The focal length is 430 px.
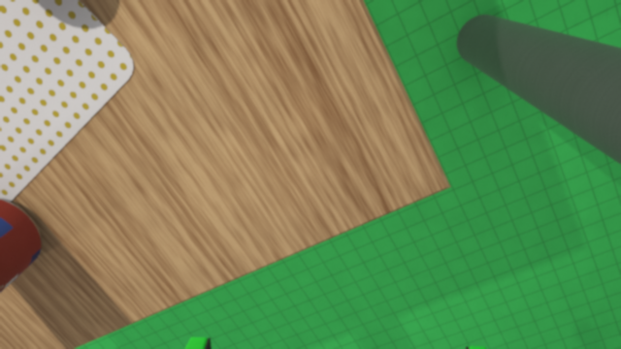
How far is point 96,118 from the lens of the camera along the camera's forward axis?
244mm

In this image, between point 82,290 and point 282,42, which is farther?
point 82,290

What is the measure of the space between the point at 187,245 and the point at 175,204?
0.030 m

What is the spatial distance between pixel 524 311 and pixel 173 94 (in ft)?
3.566

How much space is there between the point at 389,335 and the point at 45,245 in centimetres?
99.0

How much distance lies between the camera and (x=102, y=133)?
0.812 feet

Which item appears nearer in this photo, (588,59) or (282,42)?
(282,42)

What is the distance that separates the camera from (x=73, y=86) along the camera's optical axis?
23.6cm

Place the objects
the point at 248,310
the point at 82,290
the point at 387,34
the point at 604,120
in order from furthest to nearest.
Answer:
the point at 248,310 > the point at 387,34 > the point at 604,120 > the point at 82,290

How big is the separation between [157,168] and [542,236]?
37.46 inches

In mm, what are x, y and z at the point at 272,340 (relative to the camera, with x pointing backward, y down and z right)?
(-1153, 442, -102)

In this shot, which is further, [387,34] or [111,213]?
[387,34]

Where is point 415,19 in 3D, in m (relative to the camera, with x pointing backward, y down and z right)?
(-0.801, -0.286, 0.194)

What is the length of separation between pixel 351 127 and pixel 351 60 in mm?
36

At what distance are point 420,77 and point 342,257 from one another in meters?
0.451

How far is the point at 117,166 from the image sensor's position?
0.255 metres

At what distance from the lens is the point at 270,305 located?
1.104 metres

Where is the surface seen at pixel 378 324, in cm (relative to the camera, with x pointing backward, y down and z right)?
(-110.6, 38.2, 17.4)

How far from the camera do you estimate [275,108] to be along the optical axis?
23.5cm

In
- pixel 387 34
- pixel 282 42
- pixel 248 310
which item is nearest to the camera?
pixel 282 42

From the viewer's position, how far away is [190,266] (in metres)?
0.282

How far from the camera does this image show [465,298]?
105.5 centimetres

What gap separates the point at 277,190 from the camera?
255 mm
